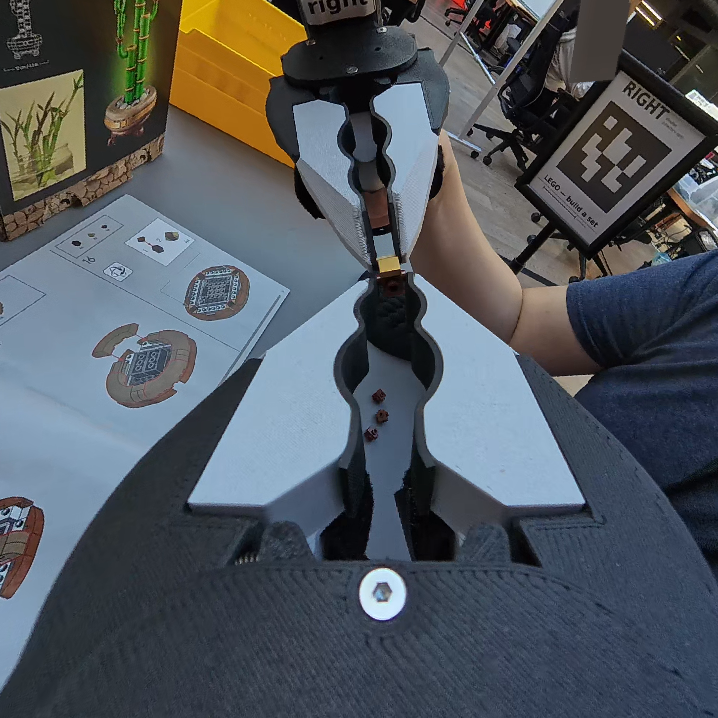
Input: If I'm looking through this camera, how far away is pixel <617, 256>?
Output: 303.7 cm
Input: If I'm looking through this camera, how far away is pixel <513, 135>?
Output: 289.9 cm
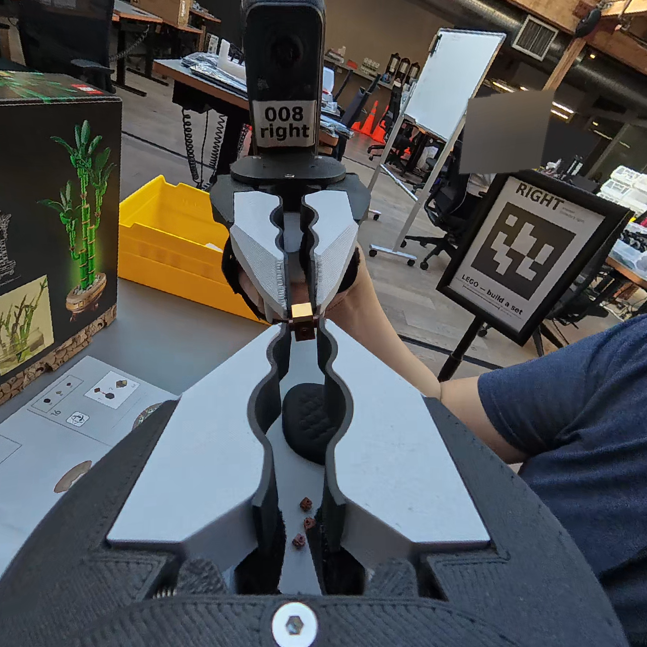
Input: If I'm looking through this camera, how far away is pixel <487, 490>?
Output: 7.1 cm
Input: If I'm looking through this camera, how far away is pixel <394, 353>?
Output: 40.5 cm
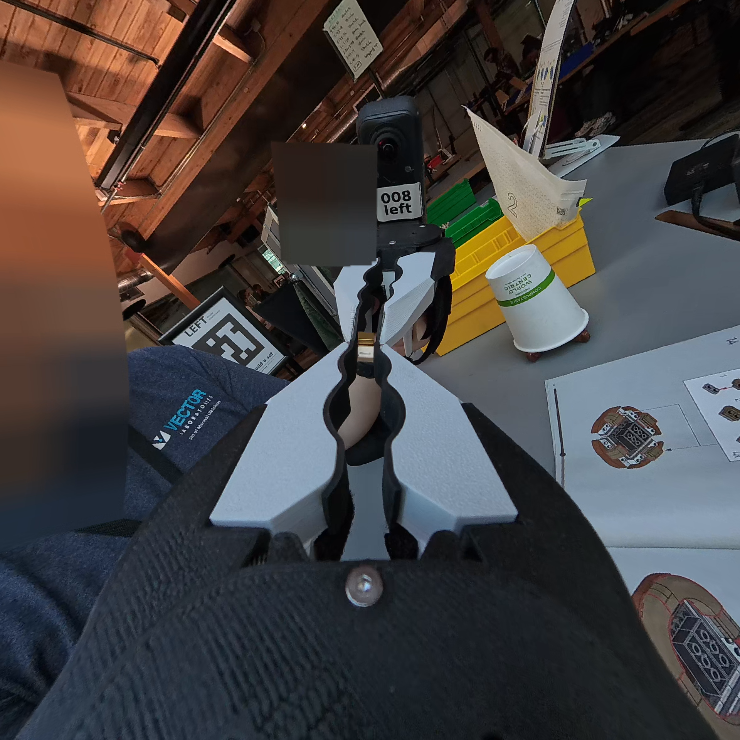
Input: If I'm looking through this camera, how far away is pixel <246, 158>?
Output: 476.2 cm
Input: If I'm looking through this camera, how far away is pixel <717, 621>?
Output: 16.8 cm
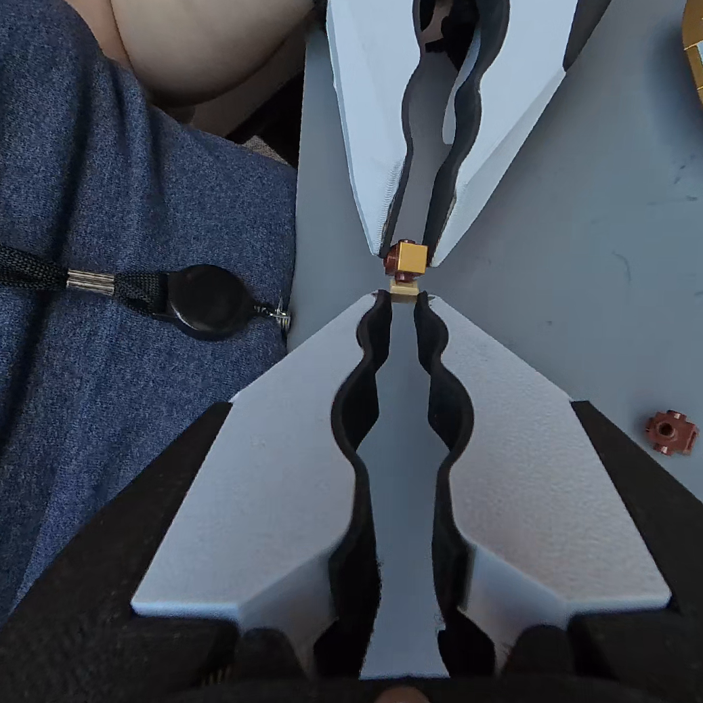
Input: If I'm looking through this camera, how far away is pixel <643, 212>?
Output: 16.4 cm
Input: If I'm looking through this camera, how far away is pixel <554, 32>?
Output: 13.9 cm
